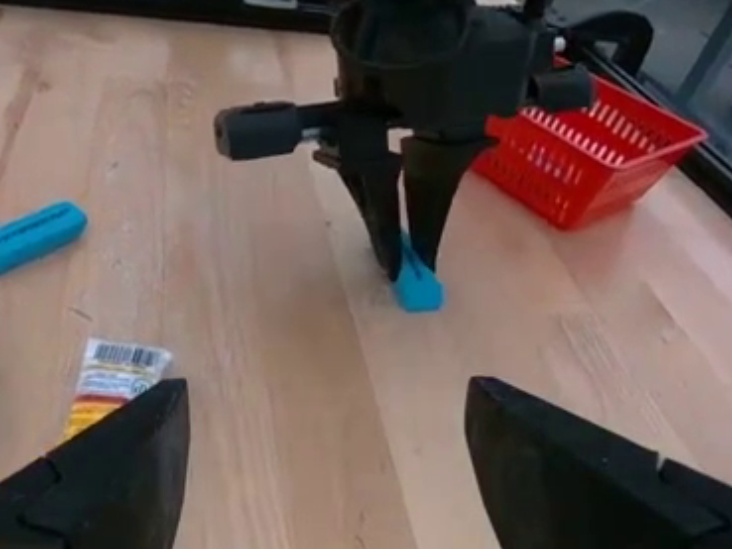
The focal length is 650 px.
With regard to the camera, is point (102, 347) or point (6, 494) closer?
point (6, 494)

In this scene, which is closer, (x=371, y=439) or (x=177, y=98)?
(x=371, y=439)

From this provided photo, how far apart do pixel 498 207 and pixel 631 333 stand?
0.391ft

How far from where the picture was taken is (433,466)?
0.27 meters

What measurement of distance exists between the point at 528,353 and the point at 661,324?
9.4 centimetres

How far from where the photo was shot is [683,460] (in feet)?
1.00

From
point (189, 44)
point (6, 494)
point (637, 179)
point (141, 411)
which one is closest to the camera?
point (6, 494)

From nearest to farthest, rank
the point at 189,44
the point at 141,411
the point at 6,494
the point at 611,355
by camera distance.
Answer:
the point at 6,494
the point at 141,411
the point at 611,355
the point at 189,44

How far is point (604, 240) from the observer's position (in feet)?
1.43

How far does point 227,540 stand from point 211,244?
16.9 cm

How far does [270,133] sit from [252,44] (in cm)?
32.2

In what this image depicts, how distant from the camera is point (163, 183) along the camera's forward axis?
0.38 metres

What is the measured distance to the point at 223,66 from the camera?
0.52m

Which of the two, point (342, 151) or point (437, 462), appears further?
point (342, 151)

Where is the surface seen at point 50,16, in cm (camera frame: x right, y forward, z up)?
(-27.2, 52.7, 22.5)

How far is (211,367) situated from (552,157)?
0.844ft

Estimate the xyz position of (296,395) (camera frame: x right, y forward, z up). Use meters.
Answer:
(-0.031, 0.279, -0.053)

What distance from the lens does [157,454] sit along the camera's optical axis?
0.263 feet

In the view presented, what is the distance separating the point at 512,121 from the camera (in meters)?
0.43

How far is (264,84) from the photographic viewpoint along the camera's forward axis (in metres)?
0.51

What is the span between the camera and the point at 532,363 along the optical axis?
33.1cm

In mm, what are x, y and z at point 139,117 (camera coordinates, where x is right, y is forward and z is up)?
(-156, 430, 109)

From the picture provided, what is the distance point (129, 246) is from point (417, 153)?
0.15 meters
